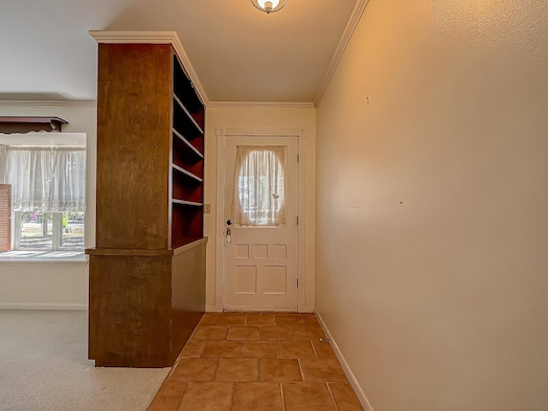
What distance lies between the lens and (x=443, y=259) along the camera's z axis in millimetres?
981

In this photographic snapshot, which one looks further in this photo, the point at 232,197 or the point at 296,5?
the point at 232,197

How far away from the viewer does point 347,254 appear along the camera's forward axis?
2.07 metres

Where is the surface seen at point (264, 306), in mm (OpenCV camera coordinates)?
(-119, 1223, 3457)

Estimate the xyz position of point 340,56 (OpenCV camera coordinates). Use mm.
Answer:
(536, -1196, 2342)

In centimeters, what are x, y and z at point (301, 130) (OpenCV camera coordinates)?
(34, -91, 350)

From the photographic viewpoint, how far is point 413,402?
3.78 ft

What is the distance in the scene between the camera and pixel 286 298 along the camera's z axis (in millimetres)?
3465

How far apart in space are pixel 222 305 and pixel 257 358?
1.23 m

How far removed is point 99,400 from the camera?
1.79 m

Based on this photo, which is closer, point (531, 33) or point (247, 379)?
point (531, 33)

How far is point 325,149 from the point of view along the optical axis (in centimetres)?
292

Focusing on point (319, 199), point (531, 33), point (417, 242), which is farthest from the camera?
point (319, 199)

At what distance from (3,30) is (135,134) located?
1276 mm

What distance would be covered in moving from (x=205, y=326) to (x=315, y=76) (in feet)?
9.02

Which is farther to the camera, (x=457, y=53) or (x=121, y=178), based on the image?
(x=121, y=178)

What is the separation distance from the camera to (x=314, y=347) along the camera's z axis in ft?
8.26

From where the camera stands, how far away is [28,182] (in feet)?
12.5

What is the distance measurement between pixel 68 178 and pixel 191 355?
9.62 ft

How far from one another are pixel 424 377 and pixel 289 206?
251 centimetres

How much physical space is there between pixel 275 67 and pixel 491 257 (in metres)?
2.41

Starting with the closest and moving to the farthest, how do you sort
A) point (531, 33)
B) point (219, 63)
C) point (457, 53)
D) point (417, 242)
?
1. point (531, 33)
2. point (457, 53)
3. point (417, 242)
4. point (219, 63)

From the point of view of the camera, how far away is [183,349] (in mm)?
2440
